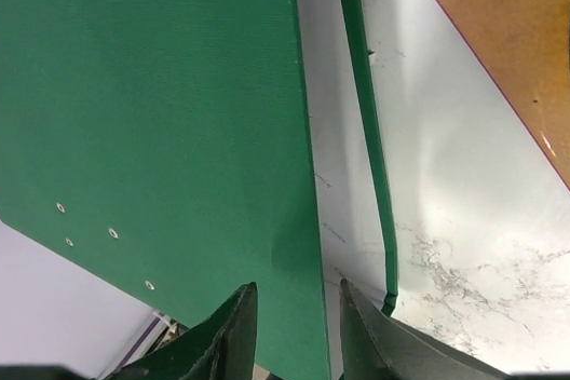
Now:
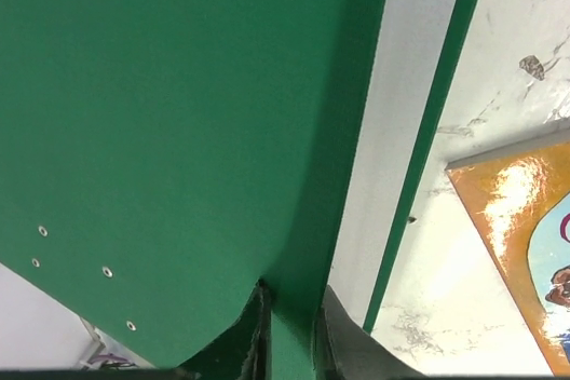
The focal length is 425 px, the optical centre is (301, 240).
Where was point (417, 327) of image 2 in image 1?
[441, 262]
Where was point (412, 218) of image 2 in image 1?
[370, 52]
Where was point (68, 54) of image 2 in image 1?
out of view
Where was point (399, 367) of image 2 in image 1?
on the gripper
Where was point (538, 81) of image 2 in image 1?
out of view
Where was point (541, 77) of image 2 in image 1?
out of view
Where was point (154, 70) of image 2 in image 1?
out of view
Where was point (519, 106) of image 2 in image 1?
out of view
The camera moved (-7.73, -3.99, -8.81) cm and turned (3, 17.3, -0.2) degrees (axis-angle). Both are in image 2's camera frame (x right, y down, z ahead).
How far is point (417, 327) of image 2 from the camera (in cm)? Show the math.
Same point in image 1: (441, 262)
Lens distortion: small
Corrected for the turn = (441, 262) rotated by (-3, -17.3, 0.2) degrees = (308, 283)
Parallax in x = 308 − 417 = -109 px
Pixels from centre = 308 − 301 = 7 px
Depth = (focal length × move right − pixels from centre × move ahead) / parallax = (425 × (-7.73) − 7 × (-8.81)) / (-109) = (-3285.25 − (-61.67)) / (-109) = -3223.58 / (-109) = 29.6 cm
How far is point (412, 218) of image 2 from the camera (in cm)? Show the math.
Same point in image 1: (370, 52)
Lens distortion: small
Corrected for the turn = (370, 52) rotated by (-3, -17.3, 0.2) degrees = (241, 79)
Parallax in x = 241 − 412 = -171 px
Pixels from centre = 241 − 301 = -60 px
Depth = (focal length × move right − pixels from centre × move ahead) / parallax = (425 × (-7.73) − (-60) × (-8.81)) / (-171) = (-3285.25 − 528.6) / (-171) = -3813.85 / (-171) = 22.3 cm
